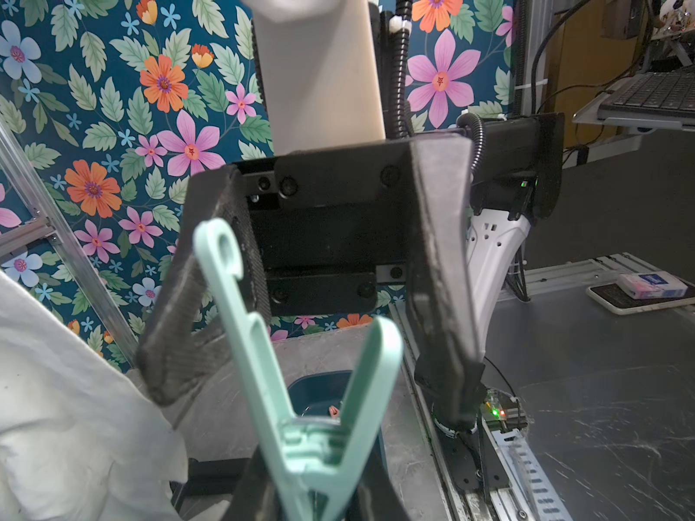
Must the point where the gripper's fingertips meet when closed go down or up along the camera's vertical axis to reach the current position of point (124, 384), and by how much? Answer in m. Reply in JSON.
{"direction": "down", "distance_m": 0.030}

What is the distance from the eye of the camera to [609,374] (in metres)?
0.548

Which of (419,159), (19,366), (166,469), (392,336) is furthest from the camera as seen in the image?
(166,469)

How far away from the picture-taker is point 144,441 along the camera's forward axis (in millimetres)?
214

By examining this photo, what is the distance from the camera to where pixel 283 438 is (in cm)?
6.3

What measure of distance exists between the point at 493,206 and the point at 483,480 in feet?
1.152

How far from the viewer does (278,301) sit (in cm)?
14.2

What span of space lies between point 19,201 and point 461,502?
3.065 feet

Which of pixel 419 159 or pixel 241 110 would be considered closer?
pixel 419 159

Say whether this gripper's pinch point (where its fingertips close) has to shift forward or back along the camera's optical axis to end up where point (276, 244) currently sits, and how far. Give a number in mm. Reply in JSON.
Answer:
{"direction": "forward", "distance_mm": 37}

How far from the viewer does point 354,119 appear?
12.1 cm

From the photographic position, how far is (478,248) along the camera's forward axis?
16.14 inches

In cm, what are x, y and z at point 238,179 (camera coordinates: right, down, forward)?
(-4.7, -3.2, 11.9)

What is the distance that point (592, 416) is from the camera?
49.1 centimetres

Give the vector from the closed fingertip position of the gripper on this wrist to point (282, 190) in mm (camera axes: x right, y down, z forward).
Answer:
(-19, -79, 28)

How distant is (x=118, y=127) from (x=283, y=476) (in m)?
0.686

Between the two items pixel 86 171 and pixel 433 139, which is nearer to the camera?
pixel 433 139

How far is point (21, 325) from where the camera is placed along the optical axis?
150 millimetres

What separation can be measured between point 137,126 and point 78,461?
53.3cm

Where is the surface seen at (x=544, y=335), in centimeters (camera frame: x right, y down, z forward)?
(39.8, 14.4, 63.9)

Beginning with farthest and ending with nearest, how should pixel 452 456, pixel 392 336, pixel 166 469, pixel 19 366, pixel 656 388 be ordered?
pixel 656 388, pixel 452 456, pixel 166 469, pixel 19 366, pixel 392 336

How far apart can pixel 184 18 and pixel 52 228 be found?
0.498 m

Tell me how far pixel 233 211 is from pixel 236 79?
1.664ft

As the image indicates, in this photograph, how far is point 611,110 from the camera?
0.499 m

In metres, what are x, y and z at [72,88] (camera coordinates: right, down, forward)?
(-0.503, -0.295, 0.483)

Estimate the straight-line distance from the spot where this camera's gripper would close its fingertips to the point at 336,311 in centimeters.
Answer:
5.5

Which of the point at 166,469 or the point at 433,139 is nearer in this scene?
the point at 433,139
